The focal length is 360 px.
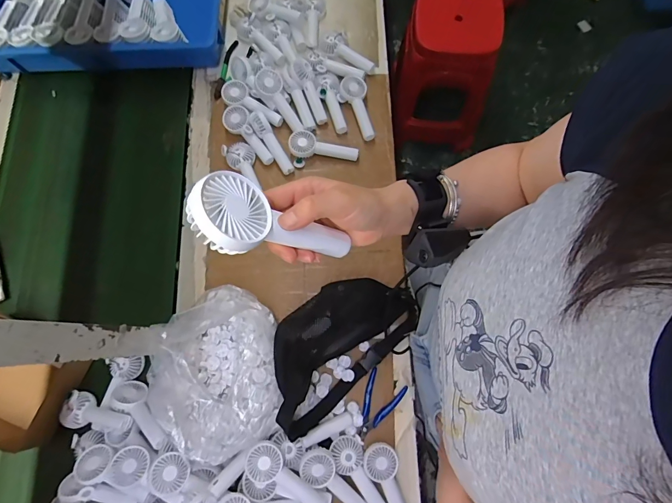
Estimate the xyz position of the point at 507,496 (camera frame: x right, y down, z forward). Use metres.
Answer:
(0.110, 0.158, 0.233)

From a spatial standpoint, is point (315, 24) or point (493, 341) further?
point (315, 24)

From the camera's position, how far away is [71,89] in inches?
32.60

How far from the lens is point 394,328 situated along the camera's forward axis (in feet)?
2.241

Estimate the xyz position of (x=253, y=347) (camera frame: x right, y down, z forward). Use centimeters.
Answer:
(-13.6, 16.0, 59.8)

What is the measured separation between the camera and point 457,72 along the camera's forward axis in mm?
1134

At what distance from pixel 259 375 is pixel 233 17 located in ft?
2.602

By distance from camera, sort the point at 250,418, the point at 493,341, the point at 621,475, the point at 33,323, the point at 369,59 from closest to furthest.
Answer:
the point at 621,475
the point at 493,341
the point at 33,323
the point at 250,418
the point at 369,59

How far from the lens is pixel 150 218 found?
0.761 m

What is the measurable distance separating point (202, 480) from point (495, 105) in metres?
1.665

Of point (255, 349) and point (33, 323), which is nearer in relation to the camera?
point (33, 323)

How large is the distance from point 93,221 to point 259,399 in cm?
58.2

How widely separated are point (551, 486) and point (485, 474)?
4.4 centimetres

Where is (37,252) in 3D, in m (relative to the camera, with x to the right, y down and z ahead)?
(-0.634, 0.003, 0.768)

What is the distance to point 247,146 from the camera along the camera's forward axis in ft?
2.442

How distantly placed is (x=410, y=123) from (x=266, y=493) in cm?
124.4

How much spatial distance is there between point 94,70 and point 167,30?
0.210m

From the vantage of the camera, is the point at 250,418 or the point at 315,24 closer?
the point at 250,418

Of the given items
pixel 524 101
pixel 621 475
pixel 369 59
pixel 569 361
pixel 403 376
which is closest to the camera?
pixel 621 475

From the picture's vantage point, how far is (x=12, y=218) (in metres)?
0.771

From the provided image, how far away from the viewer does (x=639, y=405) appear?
0.177 meters

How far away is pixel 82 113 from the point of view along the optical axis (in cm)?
83.2

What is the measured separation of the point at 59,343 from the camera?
0.367 m
